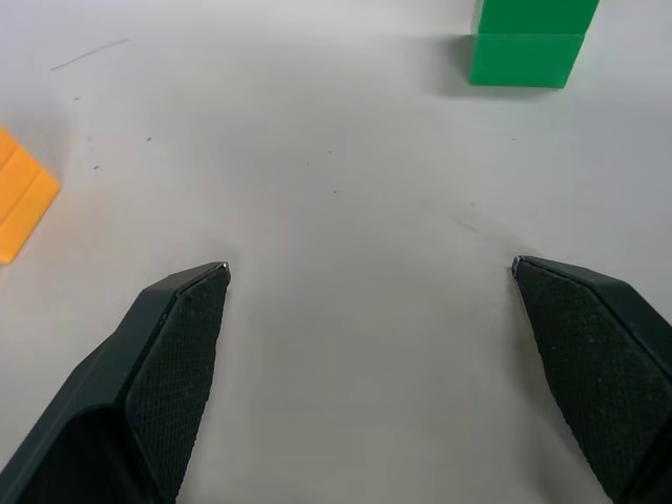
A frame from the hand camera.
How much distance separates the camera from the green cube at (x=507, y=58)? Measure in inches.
approximately 5.1 in
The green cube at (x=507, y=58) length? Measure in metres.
approximately 0.031 m
